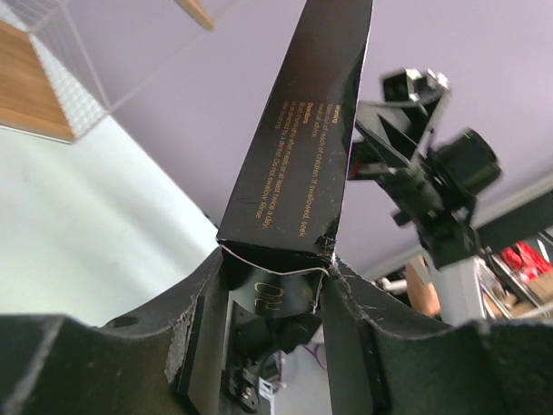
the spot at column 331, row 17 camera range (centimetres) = 19.2
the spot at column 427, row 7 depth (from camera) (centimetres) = 61.7
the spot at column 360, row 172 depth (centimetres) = 38.7
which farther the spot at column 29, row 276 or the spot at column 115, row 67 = spot at column 115, row 67
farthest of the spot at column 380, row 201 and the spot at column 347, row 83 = spot at column 380, row 201
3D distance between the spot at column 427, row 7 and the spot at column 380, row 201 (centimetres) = 38.4
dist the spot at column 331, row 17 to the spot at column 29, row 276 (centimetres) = 34.5
